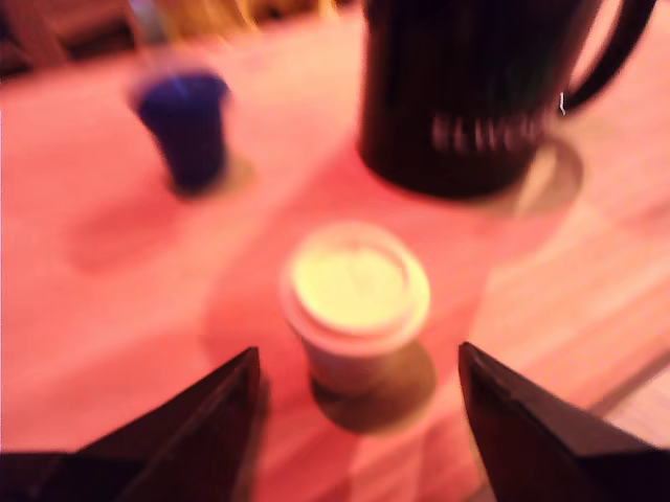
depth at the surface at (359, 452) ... 13.0 centimeters
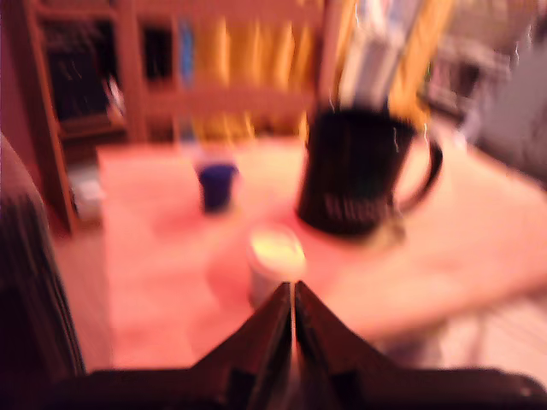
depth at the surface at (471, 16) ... 249.6 centimeters
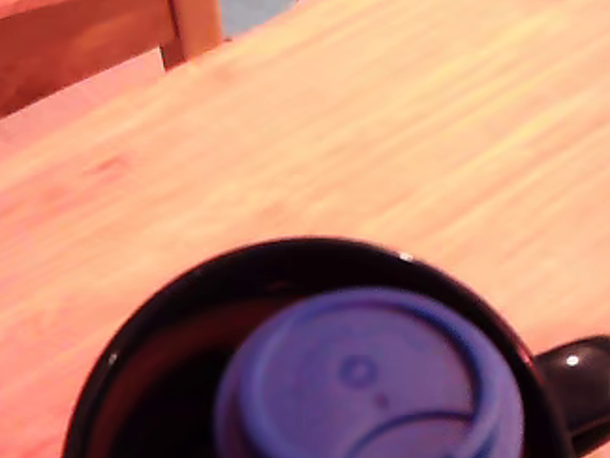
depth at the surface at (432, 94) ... 29.2 centimeters
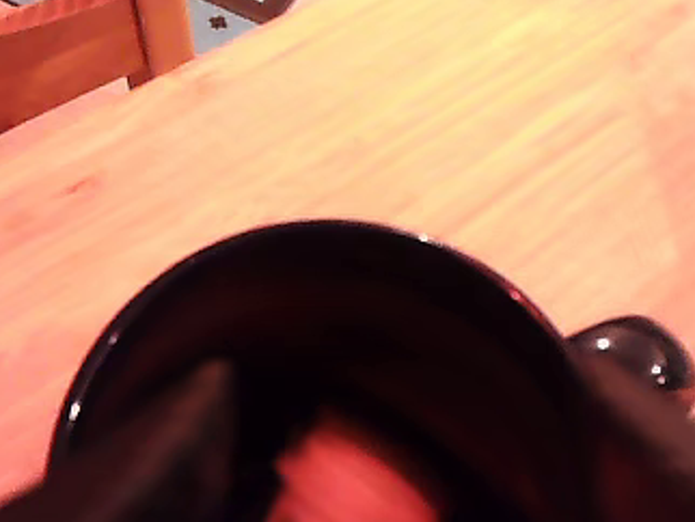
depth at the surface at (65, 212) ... 26.9 centimeters
